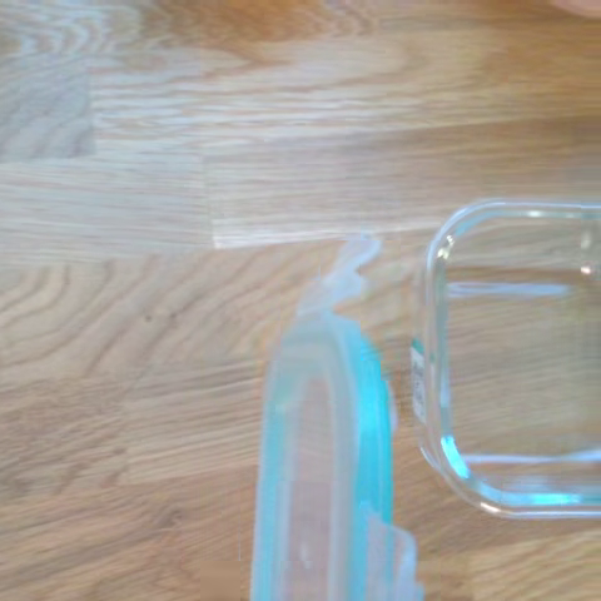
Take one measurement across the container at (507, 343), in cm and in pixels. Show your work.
Physical size ≈ 15.4 cm
Edges: (506, 200), (506, 515)
Size in the image = 515 − 200 = 315 px
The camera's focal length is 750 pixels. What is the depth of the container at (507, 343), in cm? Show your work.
Distance = focal length × physical size ÷ size in the image = 750 × 15.4 ÷ 315 = 36.7 cm
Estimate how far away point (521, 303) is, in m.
0.373
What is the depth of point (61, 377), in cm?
33.7
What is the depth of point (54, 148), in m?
0.355
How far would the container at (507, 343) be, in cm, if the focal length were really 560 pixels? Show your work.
Distance = focal length × physical size ÷ size in the image = 560 × 15.4 ÷ 315 = 27.4 cm
